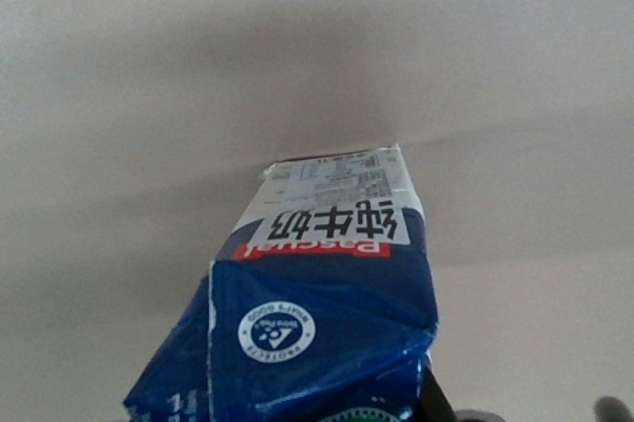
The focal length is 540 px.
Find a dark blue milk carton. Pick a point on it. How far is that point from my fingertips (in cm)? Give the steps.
Where the fingertips would meet: pixel (309, 378), depth ≈ 16.4 cm
Dark blue milk carton: pixel (303, 339), depth ≈ 12.2 cm
Ahead = object depth - fingertip depth = 12.2 - 16.4 = -4.2 cm
Right of the fingertips ≈ 0.1 cm
Down from the fingertips ≈ -2.4 cm
Straight-line distance = √(ahead² + right² + down²) = √((-4.2)² + 0.1² + (-2.4)²) = 4.8 cm
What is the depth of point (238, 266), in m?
0.15
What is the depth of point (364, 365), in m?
0.11
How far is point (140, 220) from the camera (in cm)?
31.8
